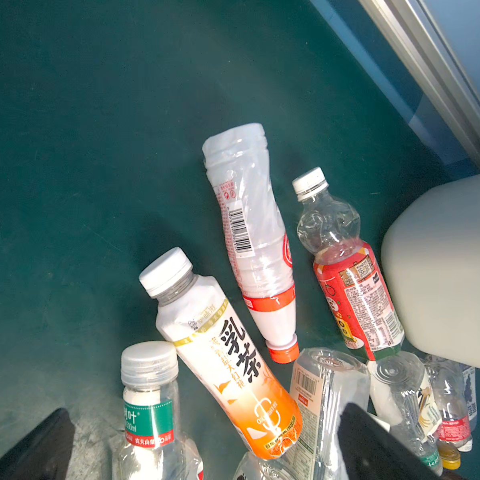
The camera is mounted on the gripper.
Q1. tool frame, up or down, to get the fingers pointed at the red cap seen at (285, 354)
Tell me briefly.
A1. It's down in the gripper's frame.

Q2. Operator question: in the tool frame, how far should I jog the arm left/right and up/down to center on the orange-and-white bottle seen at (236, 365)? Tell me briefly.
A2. You'd move 27 mm to the right and 76 mm down.

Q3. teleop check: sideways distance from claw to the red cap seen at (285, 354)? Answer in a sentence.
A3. Measured sideways from the fingers, the position of the red cap seen at (285, 354) is 81 mm to the right.

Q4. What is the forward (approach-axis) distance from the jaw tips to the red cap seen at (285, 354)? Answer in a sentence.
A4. Ignoring sideways offset, the red cap seen at (285, 354) is ahead of the fingertips along the gripper's axis by 132 mm.

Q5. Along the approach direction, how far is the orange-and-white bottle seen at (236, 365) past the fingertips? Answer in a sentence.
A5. The forward distance from the fingertips along the gripper's axis to the orange-and-white bottle seen at (236, 365) is 89 mm.

